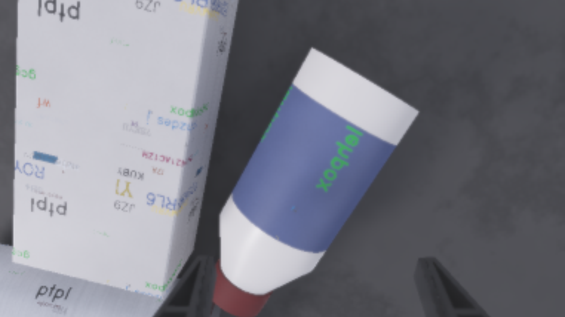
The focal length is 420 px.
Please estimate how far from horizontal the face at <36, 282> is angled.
61 degrees
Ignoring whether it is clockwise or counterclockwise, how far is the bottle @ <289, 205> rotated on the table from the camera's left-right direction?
61 degrees
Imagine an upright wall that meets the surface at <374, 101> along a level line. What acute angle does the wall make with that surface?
81 degrees
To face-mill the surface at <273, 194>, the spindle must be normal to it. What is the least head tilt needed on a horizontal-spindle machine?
66 degrees
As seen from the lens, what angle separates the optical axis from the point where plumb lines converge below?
14 degrees
